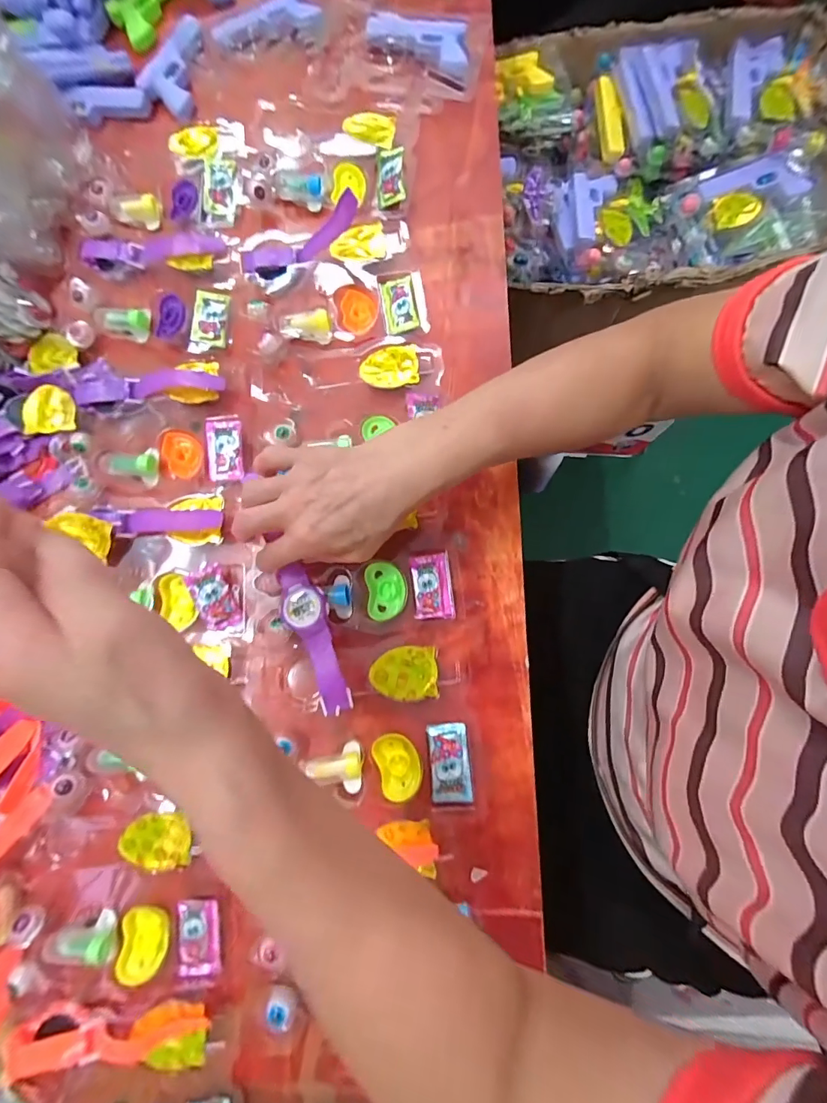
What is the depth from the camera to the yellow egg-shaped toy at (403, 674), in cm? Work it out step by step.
Edge pixels: (368, 673), (438, 673)
True size across the view ≈ 5.6 cm
Size in pixels = 438 - 368 = 70 px
Focal length ≈ 440 px
Distance from the camera = focal length · true size / size in pixels = 440 · 5.6 / 70 = 35.2 cm
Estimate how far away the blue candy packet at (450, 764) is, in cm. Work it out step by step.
Edge pixels: (446, 722), (453, 806)
True size across the view ≈ 6.3 cm
Size in pixels = √((453 - 446)² + (806 - 722)²) = 84 px
Distance from the camera = focal length · true size / size in pixels = 440 · 6.3 / 84 = 33.0 cm
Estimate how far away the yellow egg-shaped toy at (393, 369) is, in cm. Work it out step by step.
Edge pixels: (359, 367), (419, 366)
True size across the view ≈ 5.4 cm
Size in pixels = √((419 - 359)² + (367 - 366)²) = 60 px
Distance from the camera = focal length · true size / size in pixels = 440 · 5.4 / 60 = 39.6 cm
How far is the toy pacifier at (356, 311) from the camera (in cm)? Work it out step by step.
Edge pixels: (355, 285), (356, 337)
True size across the view ≈ 4.8 cm
Size in pixels = √((356 - 355)² + (337 - 285)²) = 52 px
Distance from the camera = focal length · true size / size in pixels = 440 · 4.8 / 52 = 40.6 cm
